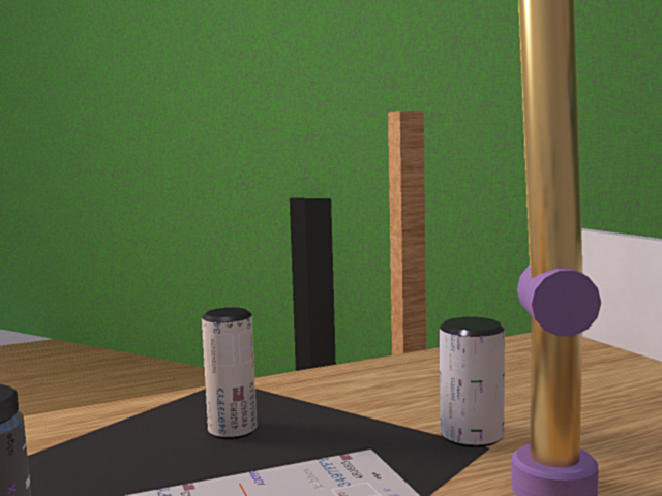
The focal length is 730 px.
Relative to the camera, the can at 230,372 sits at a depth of 76.0 centimetres.
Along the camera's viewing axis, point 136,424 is 82.5 centimetres out.
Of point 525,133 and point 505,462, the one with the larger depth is point 505,462.
